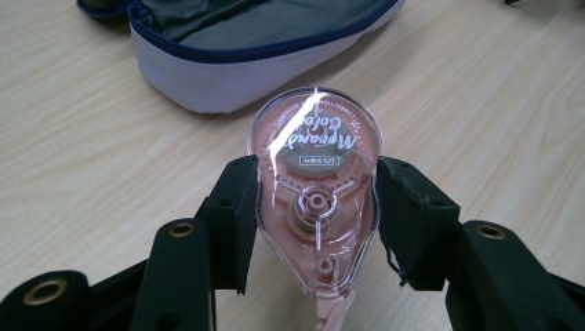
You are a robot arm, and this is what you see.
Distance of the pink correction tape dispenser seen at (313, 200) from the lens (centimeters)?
approx. 9.5 cm
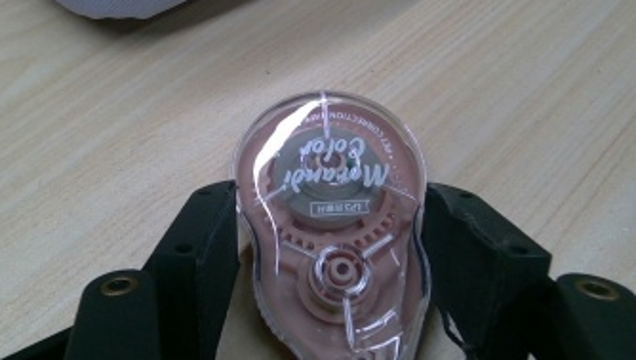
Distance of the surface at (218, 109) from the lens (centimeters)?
approx. 13.6 cm
